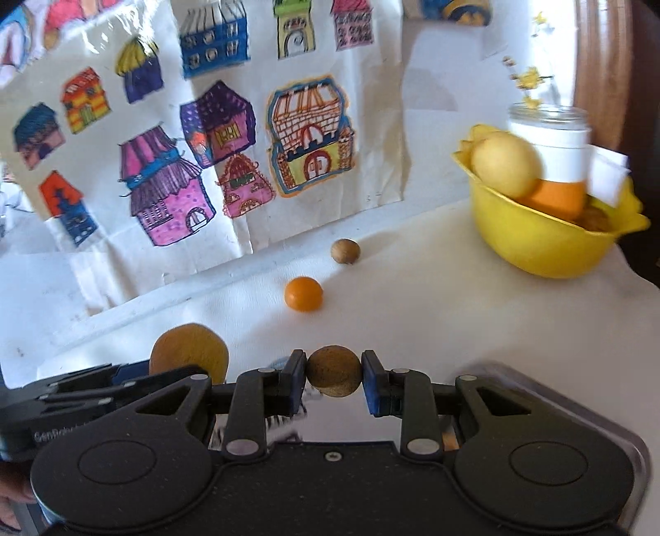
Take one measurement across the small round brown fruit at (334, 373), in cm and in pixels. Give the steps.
True span: about 2.3 cm
Edges: (334, 345), (334, 397)
Apparent span = 397 - 345 = 52 px
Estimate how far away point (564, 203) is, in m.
0.213
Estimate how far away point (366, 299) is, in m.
0.289
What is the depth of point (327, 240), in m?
0.341
